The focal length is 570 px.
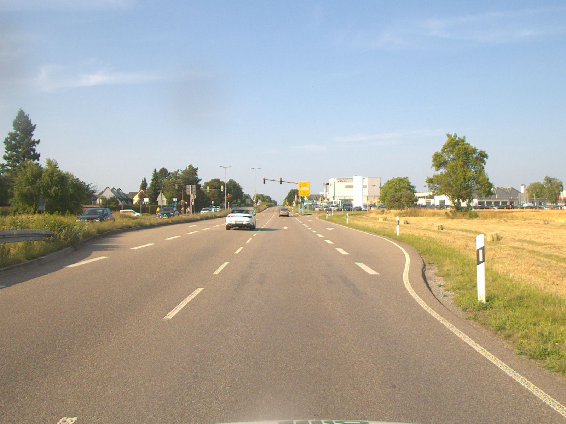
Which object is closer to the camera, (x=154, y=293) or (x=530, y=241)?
(x=154, y=293)

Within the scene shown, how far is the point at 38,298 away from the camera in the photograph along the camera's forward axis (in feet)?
30.4

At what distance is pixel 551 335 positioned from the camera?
6.94 meters

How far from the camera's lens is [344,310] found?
8.71 meters

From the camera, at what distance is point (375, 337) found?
22.4 ft

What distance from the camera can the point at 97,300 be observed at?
9264 millimetres

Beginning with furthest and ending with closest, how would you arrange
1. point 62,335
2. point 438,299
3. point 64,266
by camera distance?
1. point 64,266
2. point 438,299
3. point 62,335

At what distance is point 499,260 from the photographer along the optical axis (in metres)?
19.2

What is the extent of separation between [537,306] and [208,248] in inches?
534

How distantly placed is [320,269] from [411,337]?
7.57m

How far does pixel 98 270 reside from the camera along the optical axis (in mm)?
13419

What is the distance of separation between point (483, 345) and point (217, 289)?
212 inches

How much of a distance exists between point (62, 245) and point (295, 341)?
494 inches

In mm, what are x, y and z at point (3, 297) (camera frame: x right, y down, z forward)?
(-4565, 1334, 9436)

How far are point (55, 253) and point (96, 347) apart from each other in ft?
34.8

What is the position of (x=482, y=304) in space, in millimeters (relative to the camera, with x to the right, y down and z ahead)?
(3109, 1376, 8864)

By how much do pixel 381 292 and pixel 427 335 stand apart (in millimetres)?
3355

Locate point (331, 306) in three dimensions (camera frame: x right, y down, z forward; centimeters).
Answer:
(77, 142, 901)

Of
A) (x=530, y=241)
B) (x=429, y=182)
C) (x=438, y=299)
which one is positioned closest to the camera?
(x=438, y=299)

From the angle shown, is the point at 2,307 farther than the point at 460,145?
No

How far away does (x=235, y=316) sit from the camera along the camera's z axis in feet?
26.5

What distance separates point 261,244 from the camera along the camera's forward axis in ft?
78.3

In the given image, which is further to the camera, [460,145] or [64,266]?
[460,145]
